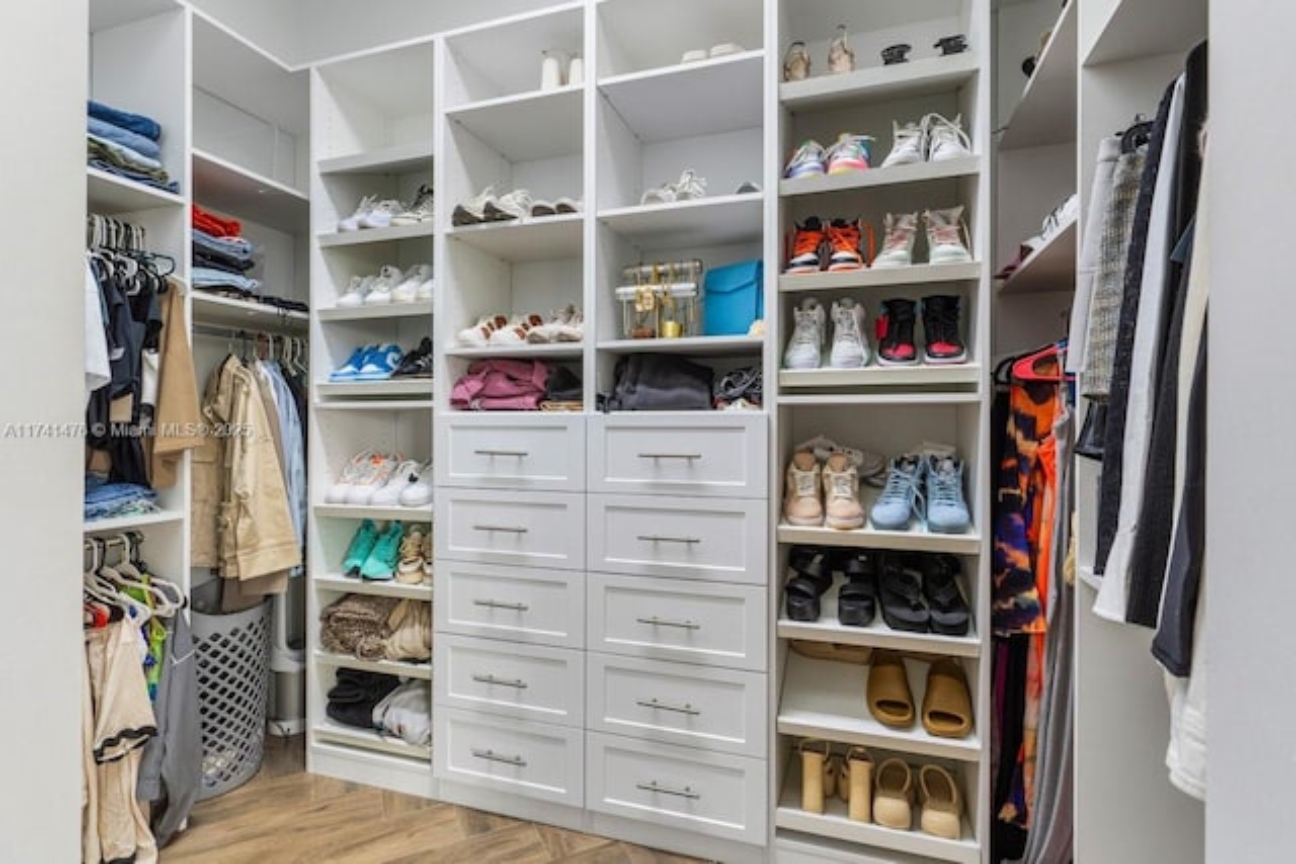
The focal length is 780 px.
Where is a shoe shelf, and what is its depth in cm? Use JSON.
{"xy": [849, 711], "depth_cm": 192.8}
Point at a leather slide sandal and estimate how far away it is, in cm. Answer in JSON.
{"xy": [889, 690], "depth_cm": 192.0}
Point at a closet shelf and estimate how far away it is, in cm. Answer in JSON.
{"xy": [879, 83], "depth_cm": 187.6}
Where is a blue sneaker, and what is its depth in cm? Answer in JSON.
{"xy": [946, 494], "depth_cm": 185.7}
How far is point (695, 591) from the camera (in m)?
1.93
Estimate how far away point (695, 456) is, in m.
1.93
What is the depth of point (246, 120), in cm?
257.4
